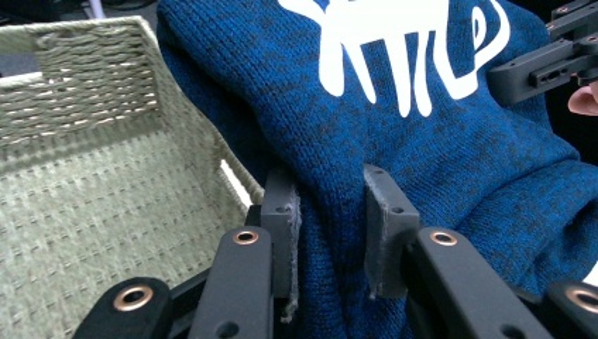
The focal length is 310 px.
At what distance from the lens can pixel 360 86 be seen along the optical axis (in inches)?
3.96

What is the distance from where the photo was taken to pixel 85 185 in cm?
28.5

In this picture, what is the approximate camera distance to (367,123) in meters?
0.102

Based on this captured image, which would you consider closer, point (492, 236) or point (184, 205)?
point (492, 236)

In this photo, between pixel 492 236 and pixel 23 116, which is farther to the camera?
pixel 23 116

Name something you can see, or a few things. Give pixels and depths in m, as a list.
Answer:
- pale green basket [90,175]: 0.292 m

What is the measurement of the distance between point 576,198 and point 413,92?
0.107 m

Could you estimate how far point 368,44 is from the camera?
0.104 metres

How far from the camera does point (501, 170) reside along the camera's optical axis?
14.8 cm

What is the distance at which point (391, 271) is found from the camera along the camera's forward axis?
0.076 meters

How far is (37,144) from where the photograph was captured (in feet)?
0.972

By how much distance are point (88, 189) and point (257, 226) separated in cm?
27.5

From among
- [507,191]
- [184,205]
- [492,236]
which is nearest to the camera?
[492,236]

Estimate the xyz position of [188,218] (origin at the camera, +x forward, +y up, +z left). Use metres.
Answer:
(0.291, -0.046, 0.106)

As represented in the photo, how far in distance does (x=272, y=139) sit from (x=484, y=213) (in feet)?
0.341

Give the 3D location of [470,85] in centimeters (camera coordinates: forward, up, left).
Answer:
(15.5, 4.3, -8.7)

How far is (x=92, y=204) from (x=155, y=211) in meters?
0.055

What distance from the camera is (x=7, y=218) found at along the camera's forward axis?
253mm
